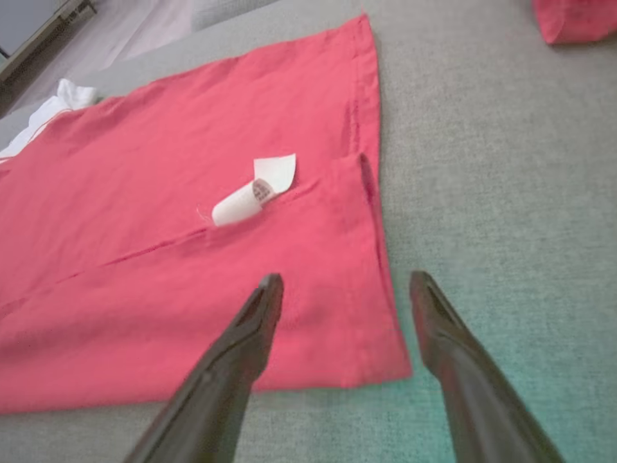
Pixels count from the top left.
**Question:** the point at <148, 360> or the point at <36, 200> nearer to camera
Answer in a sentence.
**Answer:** From the camera's viewpoint, the closer of the point at <148, 360> and the point at <36, 200> is the point at <148, 360>.

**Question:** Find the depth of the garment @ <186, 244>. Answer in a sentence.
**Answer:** The photo places the garment @ <186, 244> at a depth of 17.4 centimetres.

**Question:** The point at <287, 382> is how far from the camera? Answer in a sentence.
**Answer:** The distance from the camera to the point at <287, 382> is 12.4 centimetres.

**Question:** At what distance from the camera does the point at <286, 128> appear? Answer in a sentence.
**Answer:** Relative to the camera, the point at <286, 128> sits at a depth of 19.9 centimetres.

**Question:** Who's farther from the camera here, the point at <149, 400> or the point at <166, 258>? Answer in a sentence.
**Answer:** Of the point at <149, 400> and the point at <166, 258>, the more remote from the camera is the point at <166, 258>.

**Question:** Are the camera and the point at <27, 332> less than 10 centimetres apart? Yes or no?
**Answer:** No.

